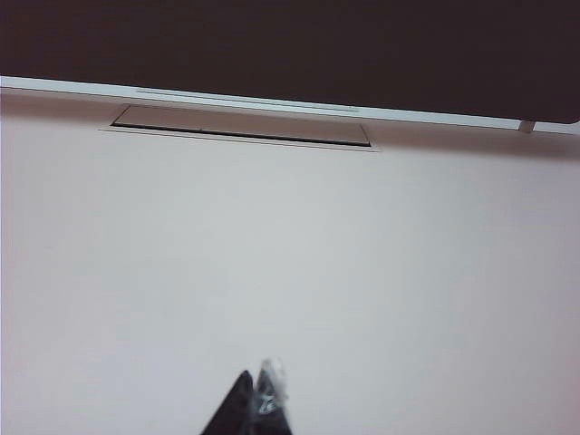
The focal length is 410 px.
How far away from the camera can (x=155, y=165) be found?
486 millimetres

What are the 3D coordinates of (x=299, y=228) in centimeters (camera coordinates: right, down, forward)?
(0.4, 1.2, 40.2)

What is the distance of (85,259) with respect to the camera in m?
0.333

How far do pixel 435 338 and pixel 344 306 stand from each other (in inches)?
2.69

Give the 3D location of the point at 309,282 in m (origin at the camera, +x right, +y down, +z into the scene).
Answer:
(0.012, 0.054, 0.337)

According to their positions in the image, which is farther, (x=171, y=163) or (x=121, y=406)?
(x=171, y=163)

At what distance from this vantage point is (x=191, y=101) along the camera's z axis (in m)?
0.689

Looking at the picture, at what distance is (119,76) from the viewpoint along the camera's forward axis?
648 mm

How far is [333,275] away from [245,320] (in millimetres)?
89

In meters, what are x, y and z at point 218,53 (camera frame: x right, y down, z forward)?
(-0.117, -0.250, 0.635)

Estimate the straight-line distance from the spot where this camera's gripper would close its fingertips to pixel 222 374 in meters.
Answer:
0.176

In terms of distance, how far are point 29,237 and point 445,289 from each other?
353mm

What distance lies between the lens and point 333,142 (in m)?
0.603

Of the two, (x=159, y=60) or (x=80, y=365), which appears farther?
(x=159, y=60)

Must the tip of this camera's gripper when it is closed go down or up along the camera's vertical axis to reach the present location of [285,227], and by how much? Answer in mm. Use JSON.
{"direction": "up", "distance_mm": 26}

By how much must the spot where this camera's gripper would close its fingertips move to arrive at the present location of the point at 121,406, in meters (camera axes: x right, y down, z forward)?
(-0.088, 0.070, 0.137)

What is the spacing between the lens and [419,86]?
2.217 feet

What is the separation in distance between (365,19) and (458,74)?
0.178m

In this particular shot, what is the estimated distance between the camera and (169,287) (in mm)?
315

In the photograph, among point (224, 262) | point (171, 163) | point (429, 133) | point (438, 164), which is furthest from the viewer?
point (429, 133)

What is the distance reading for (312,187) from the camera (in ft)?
1.569

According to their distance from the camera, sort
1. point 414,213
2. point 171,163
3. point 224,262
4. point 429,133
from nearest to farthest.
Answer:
point 224,262
point 414,213
point 171,163
point 429,133

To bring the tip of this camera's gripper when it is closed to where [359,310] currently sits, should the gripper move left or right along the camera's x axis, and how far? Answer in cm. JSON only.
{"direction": "right", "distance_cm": 5.8}

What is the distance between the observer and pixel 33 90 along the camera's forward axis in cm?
66.5

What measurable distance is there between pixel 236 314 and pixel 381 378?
0.108m

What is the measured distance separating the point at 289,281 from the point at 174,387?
0.122 meters

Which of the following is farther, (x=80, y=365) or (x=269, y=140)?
(x=269, y=140)
